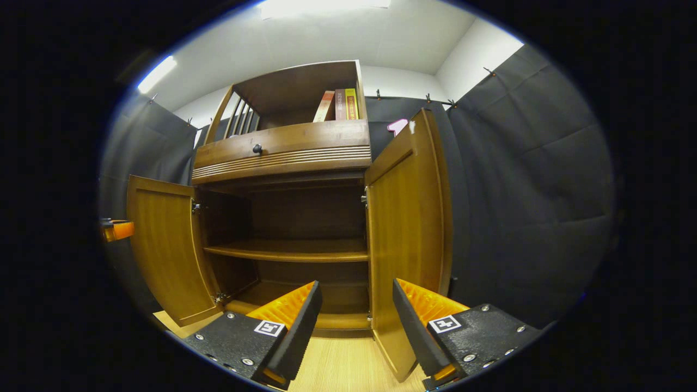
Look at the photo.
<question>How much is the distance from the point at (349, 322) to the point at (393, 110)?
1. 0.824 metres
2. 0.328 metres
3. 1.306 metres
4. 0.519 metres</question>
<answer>3. 1.306 metres</answer>
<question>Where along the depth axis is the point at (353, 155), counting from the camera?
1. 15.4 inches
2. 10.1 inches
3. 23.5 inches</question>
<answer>1. 15.4 inches</answer>
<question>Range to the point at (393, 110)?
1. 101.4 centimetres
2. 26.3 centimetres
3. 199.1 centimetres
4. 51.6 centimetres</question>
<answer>1. 101.4 centimetres</answer>
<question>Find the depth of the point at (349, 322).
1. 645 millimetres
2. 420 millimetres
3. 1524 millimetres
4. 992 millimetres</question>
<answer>2. 420 millimetres</answer>
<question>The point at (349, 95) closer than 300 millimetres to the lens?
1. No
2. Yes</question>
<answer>1. No</answer>
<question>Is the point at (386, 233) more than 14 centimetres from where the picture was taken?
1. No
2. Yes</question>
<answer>2. Yes</answer>
